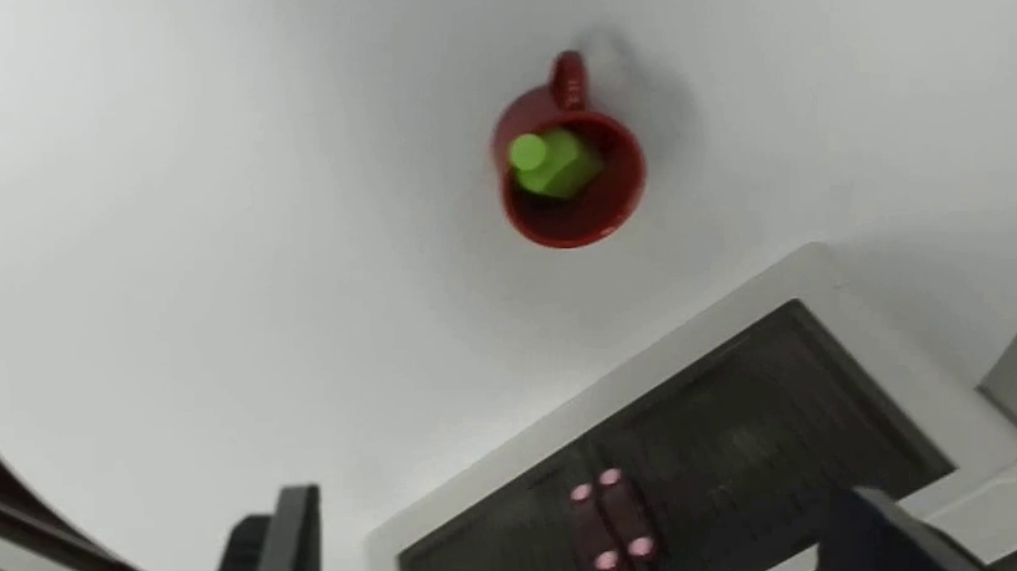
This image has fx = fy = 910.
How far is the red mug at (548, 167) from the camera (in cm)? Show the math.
Real size: about 8.6 cm
Opposite edges: (501, 199), (618, 121)
Size in the image = sqrt((618 - 501)^2 + (199 - 121)^2) = 141 px
Depth = focal length * real size / size in the image = 910 * 8.6 / 141 = 55.5 cm
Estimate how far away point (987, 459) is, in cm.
50.2
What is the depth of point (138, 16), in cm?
59.1
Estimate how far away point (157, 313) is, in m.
0.721
